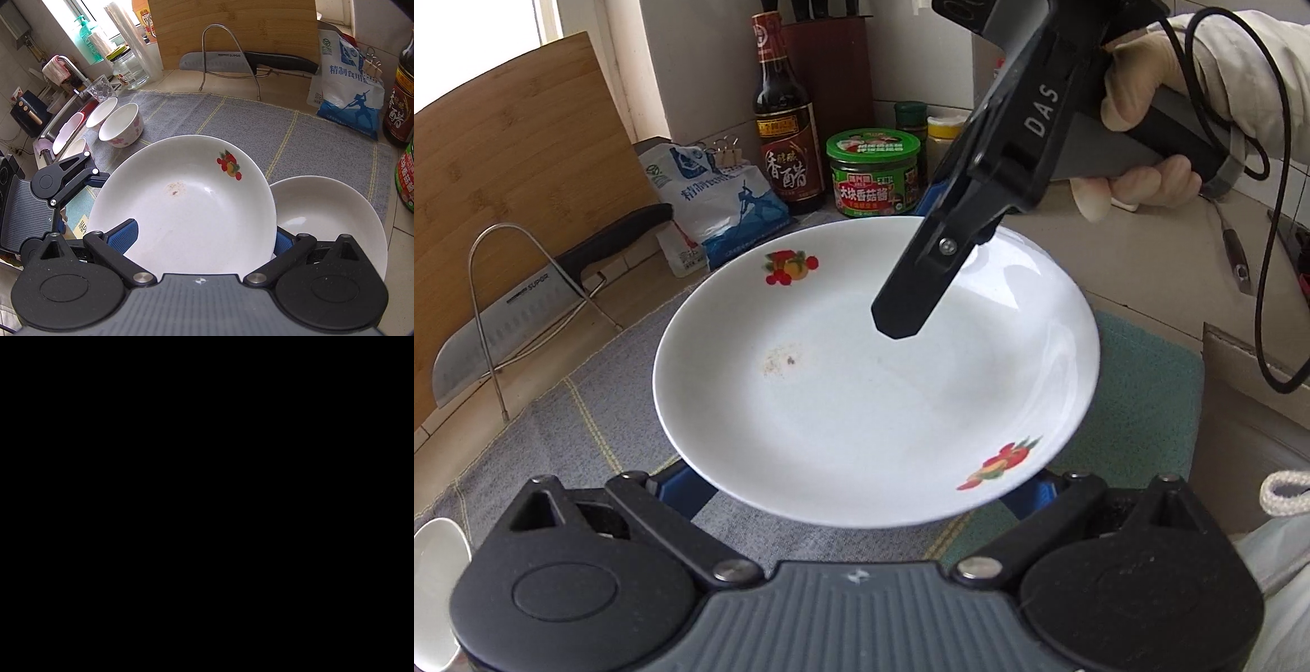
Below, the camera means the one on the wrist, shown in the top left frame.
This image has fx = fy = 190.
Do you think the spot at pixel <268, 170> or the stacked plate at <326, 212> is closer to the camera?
The stacked plate at <326, 212>.

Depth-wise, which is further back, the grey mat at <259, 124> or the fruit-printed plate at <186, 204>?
The grey mat.

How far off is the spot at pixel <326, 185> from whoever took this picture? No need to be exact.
176 millimeters.

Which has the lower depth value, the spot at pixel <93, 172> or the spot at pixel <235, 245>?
The spot at pixel <235, 245>.

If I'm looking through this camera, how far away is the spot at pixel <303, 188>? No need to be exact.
192 millimeters.

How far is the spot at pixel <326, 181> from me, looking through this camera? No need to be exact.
174 millimeters.

